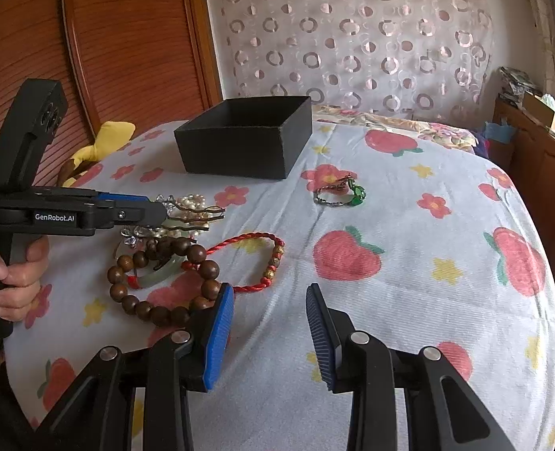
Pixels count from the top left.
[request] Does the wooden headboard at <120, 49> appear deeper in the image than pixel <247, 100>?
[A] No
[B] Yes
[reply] B
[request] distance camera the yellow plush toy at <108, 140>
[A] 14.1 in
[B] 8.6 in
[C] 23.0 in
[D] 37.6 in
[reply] C
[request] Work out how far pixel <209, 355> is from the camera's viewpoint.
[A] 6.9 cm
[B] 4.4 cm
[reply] A
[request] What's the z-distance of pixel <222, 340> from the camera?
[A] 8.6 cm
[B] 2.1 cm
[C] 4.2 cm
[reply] A
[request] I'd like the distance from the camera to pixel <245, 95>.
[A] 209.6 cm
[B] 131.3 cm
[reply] A
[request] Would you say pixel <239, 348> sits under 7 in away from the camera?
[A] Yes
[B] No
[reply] A
